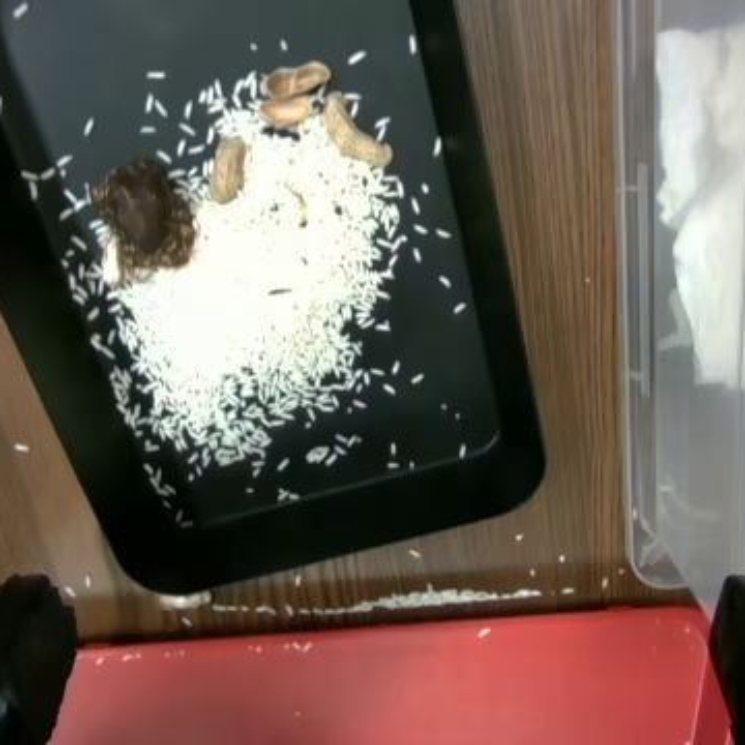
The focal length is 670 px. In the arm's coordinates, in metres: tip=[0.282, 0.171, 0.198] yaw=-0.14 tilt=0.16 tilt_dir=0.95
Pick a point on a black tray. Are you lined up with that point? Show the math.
Black tray: at (67, 58)
Where the gripper would land: (354, 303)
Gap right in the image ≈ -0.110 m
Gap up in the image ≈ 0.097 m
Image right, in the arm's axes = (cos(yaw), sin(yaw)) = (cos(-0.14), sin(-0.14)) = (0.990, -0.140)
Image up, in the arm's axes = (-sin(yaw), cos(yaw)) = (0.140, 0.990)
Move = gap right × image right + gap up × image up = -0.110 × (0.990, -0.140) + 0.097 × (0.140, 0.990) = (-0.095, 0.111) m
Target = tip + move = (0.282, 0.171) + (-0.095, 0.111) = (0.187, 0.282) m
Length of the move = √((-0.095)² + 0.111²) = 0.146 m
Lined up (within 0.02 m)? 0.146 ≥ 0.02, so no
